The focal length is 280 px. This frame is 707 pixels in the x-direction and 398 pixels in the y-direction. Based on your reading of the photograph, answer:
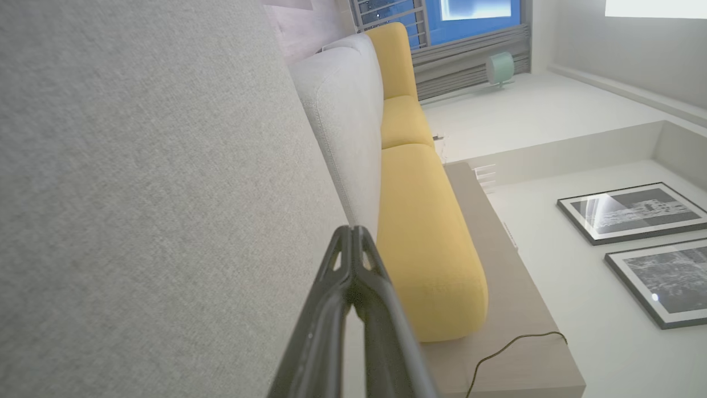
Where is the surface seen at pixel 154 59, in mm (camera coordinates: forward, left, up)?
(167, 121, 86)

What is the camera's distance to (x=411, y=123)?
6.626ft

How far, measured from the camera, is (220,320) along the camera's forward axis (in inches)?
6.90

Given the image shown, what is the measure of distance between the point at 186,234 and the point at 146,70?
0.10 metres

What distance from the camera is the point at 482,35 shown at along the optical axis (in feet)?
10.84

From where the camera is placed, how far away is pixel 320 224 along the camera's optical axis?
0.36 meters

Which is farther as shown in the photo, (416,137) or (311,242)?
(416,137)

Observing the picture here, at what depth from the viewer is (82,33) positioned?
129mm

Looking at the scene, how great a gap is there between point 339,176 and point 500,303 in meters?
0.80

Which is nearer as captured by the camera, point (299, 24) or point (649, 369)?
point (649, 369)

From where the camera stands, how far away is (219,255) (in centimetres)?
18.3

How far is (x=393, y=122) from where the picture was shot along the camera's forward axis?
2.13 metres

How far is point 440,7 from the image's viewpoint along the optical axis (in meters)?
3.33

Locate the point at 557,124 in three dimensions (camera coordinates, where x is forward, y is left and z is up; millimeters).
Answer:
(2110, -1545, 568)

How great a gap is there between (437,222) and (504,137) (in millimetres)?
1496

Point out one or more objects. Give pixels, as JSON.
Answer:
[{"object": "thin cable", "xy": [508, 345]}]

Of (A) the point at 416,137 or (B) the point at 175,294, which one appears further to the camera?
(A) the point at 416,137

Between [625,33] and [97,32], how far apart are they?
3.38 meters
